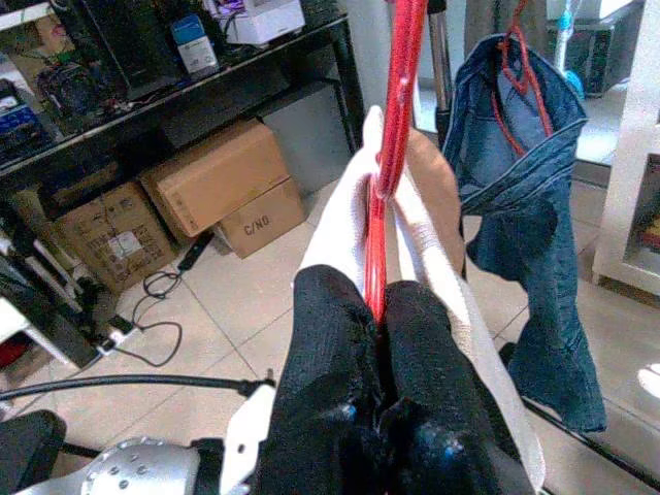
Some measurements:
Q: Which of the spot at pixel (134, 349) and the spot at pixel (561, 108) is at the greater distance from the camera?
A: the spot at pixel (134, 349)
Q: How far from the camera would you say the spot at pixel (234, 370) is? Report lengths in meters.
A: 1.25 meters
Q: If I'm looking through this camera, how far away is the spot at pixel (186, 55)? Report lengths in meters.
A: 1.36 meters
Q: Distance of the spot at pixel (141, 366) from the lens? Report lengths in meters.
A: 1.40 meters
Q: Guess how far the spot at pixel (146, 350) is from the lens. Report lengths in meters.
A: 1.45 meters
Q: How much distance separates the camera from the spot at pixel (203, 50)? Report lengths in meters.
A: 1.38 meters
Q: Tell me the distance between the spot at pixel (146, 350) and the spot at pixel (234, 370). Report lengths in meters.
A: 0.41 meters
